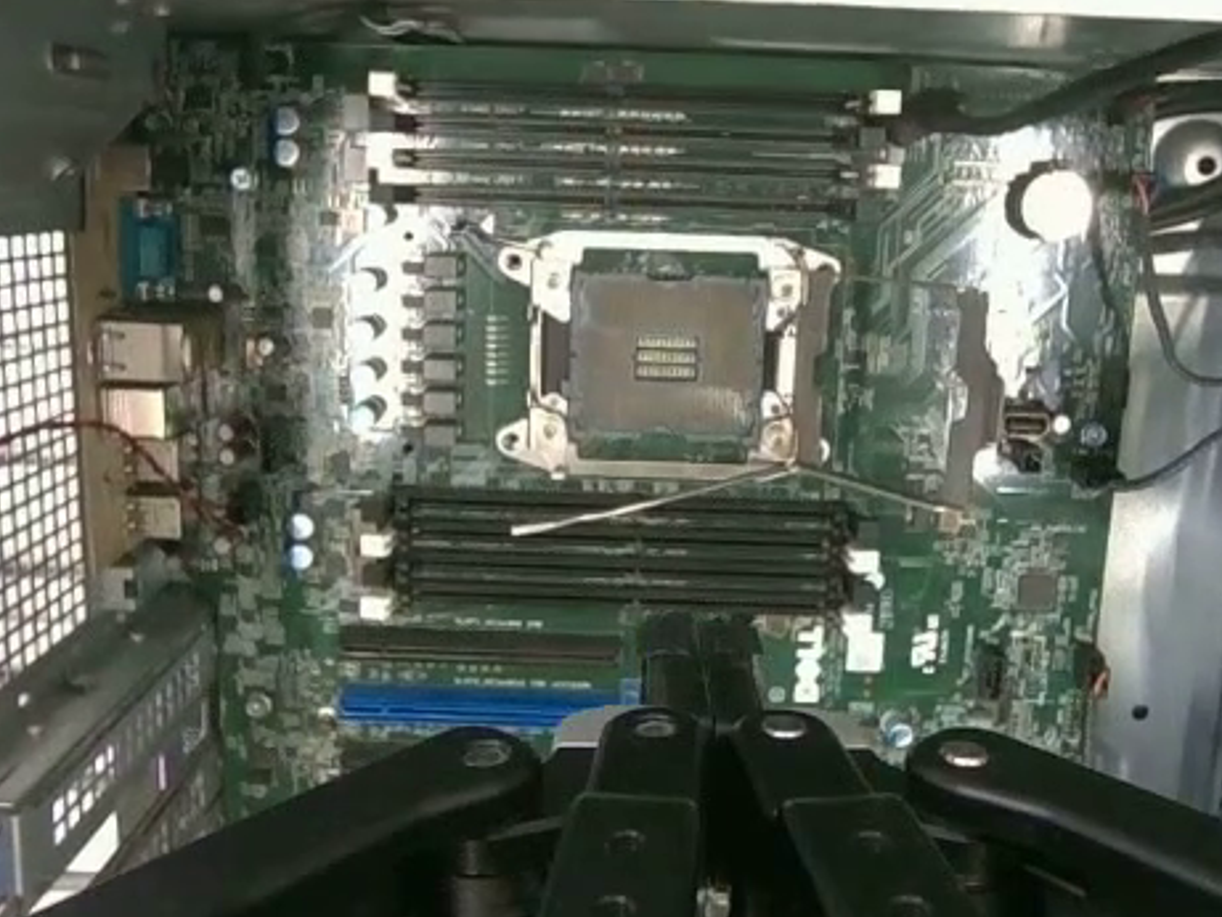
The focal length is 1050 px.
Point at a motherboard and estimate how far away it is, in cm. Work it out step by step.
Location: (573, 348)
Opposite edges: (117, 421), (1113, 453)
Apparent span = √((1113 - 117)² + (453 - 421)²) = 997 px
Actual span ≈ 29.9 cm
Distance from the camera = focal length × actual span / apparent span = 1050 × 29.9 / 997 = 31.5 cm
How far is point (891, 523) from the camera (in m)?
0.327
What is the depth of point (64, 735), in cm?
25.8
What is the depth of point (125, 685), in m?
0.286
